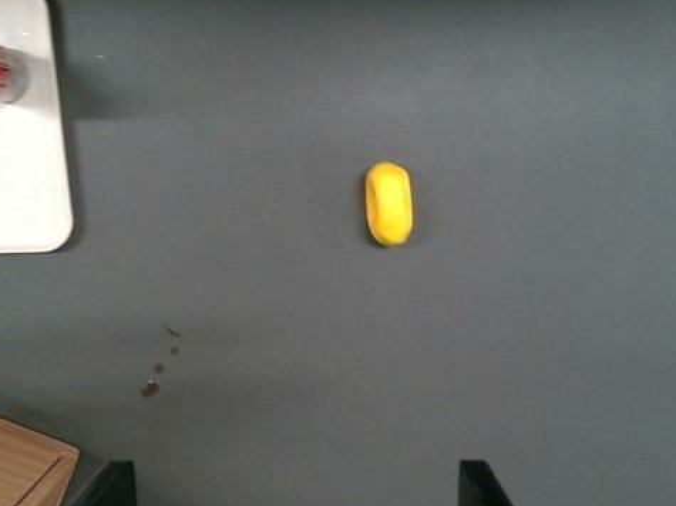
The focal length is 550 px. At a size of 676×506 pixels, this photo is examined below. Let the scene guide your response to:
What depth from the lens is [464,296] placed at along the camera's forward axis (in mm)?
605

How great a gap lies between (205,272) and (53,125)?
0.211 meters

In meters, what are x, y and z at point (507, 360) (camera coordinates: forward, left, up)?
(0.620, -0.192, -0.122)

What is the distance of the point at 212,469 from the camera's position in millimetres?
621

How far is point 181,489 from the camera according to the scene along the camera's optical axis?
623 millimetres

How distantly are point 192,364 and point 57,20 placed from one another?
1.226 ft

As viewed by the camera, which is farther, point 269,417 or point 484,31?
point 269,417

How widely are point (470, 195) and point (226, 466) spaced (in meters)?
0.412

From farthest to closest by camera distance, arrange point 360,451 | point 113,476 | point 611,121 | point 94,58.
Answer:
point 360,451
point 611,121
point 94,58
point 113,476

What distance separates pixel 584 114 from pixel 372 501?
0.494 meters

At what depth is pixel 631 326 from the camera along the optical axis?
0.622 m

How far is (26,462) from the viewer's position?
0.547m

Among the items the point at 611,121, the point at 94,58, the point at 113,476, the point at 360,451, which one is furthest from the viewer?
the point at 360,451

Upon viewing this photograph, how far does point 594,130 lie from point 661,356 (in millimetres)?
273

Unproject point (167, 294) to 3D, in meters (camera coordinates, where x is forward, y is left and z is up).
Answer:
(0.586, 0.184, -0.046)

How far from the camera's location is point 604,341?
62.3 cm

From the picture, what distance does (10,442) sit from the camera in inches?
22.24

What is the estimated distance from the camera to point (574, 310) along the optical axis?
2.017ft

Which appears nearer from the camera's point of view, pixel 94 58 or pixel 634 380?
pixel 94 58

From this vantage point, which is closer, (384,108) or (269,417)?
(384,108)

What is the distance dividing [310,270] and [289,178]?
100 millimetres

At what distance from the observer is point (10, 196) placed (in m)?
0.558

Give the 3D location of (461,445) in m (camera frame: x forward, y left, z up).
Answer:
(0.634, -0.145, -0.227)
